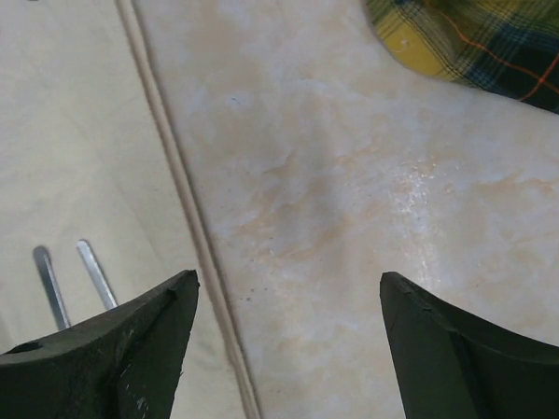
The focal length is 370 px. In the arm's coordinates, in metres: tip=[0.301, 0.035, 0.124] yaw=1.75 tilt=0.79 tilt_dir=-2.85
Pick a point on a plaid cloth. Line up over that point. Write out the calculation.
Plaid cloth: at (527, 51)
Spot straight below the gripper: (308, 242)
Gap right in the image ≈ 0.130 m
Gap up in the image ≈ 0.120 m
Image right, in the arm's axes = (cos(yaw), sin(yaw)) = (cos(1.75), sin(1.75)) = (-0.178, 0.984)
Image up, in the arm's axes = (-sin(yaw), cos(yaw)) = (-0.984, -0.178)
Move = gap right · image right + gap up · image up = 0.130 · (-0.178, 0.984) + 0.120 · (-0.984, -0.178) = (-0.141, 0.107) m
Target = tip + move = (0.301, 0.035) + (-0.141, 0.107) = (0.160, 0.142) m
Distance to move = √((-0.141)² + 0.107²) = 0.177 m
Lined up to begin with (within 0.02 m)? 0.177 ≥ 0.02, so no
